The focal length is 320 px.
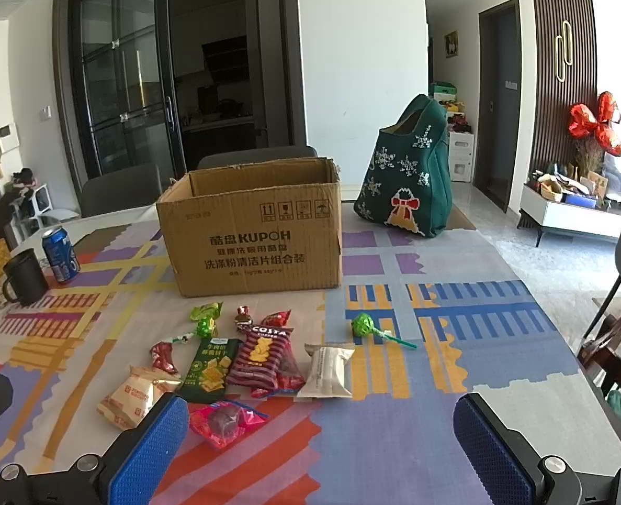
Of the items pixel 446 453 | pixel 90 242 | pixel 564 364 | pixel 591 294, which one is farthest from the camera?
pixel 591 294

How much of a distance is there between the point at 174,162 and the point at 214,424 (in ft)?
5.839

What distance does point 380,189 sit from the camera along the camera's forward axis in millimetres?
557

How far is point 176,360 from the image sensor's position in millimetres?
334

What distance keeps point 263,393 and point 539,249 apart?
2.460 m

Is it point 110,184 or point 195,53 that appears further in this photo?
point 195,53

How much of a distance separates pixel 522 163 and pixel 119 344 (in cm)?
289.4

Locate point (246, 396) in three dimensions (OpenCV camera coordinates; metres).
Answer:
(-0.064, 0.137, 0.286)

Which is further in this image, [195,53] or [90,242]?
[195,53]

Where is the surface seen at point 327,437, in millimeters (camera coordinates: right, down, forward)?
(14, 156, 242)

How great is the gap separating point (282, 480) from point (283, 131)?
1.713 metres

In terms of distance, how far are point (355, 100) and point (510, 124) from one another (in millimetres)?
2271

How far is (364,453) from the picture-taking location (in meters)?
0.224

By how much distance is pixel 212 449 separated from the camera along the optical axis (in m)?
0.234

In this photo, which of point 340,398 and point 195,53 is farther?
point 195,53

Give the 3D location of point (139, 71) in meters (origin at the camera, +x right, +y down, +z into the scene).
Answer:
(-0.992, -1.098, 1.485)

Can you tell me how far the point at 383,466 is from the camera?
21.1cm

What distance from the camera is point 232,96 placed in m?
3.444

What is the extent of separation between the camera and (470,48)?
2.856 m

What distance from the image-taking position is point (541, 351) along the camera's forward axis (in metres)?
0.296

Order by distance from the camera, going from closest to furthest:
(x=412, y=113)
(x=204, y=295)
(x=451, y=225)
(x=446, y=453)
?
(x=446, y=453) → (x=204, y=295) → (x=412, y=113) → (x=451, y=225)

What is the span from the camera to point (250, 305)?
41.8 centimetres

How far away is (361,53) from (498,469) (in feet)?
5.285
